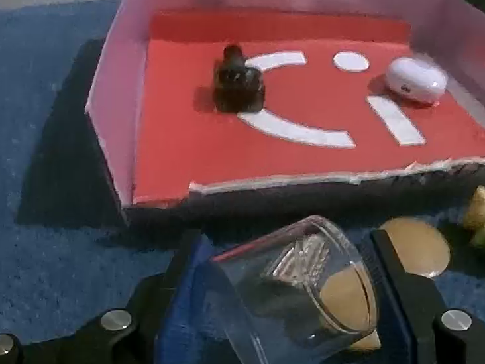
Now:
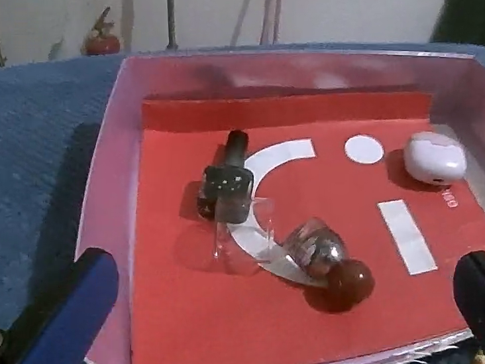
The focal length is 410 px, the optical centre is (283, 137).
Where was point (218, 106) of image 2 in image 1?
[218, 21]
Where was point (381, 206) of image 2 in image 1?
[370, 99]
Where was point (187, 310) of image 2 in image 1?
[191, 156]
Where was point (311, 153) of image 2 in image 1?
[302, 61]
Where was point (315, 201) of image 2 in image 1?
[308, 91]
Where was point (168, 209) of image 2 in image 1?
[174, 89]
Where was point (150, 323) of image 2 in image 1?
[153, 165]
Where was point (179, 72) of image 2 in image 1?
out of view
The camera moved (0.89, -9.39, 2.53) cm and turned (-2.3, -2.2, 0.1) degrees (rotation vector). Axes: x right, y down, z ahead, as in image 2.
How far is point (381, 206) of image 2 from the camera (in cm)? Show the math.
Same point in image 1: (370, 99)
Lens distortion: small
Without the rotation = (370, 99) rotated by (2.3, 2.2, -0.1) degrees = (387, 82)
Parallax in y = 82 - 206 = -124 px
Pixels from centre = 82 - 137 = -55 px
Depth = (focal length * move down - pixels from centre * move ahead) / parallax = (410 * (-9.39) - (-55) * 2.53) / (-124) = (-3849.9 - (-139.15)) / (-124) = -3710.75 / (-124) = 29.9 cm
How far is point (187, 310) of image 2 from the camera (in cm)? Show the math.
Same point in image 1: (191, 156)
Lens distortion: too large to triangulate
Depth by eye ~ 20.8 cm
